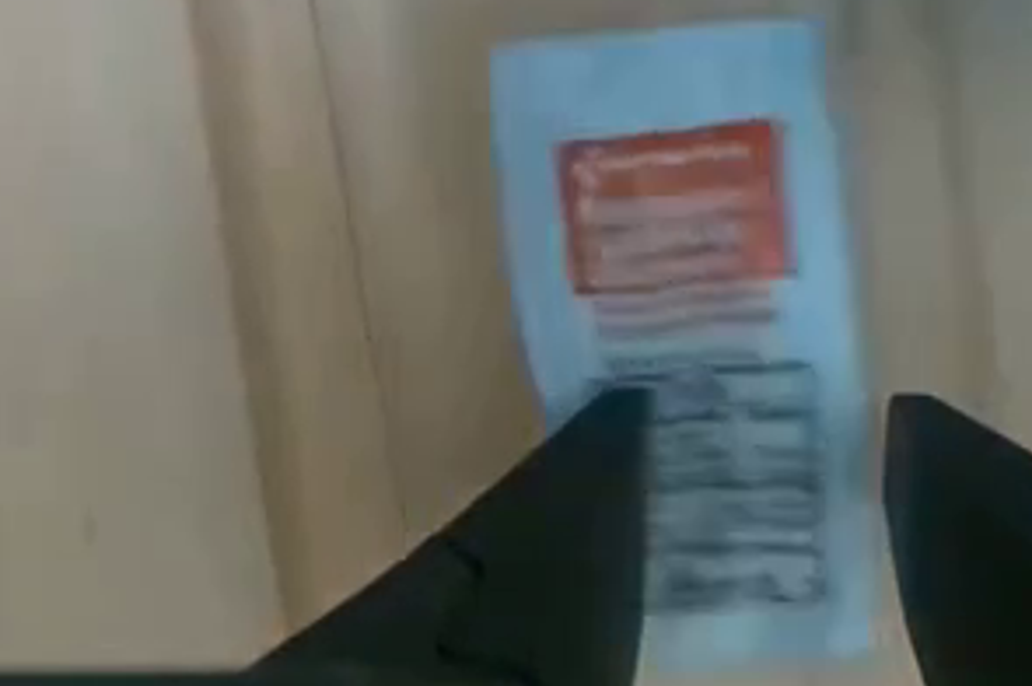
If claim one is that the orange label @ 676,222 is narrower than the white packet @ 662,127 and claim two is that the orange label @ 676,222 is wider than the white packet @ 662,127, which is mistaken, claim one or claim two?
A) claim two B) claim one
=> A
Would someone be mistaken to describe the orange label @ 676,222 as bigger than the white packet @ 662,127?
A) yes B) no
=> A
